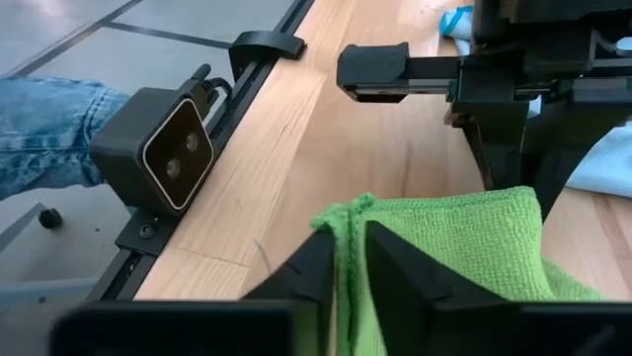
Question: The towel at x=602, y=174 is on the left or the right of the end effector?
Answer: Right, as far as I can tell.

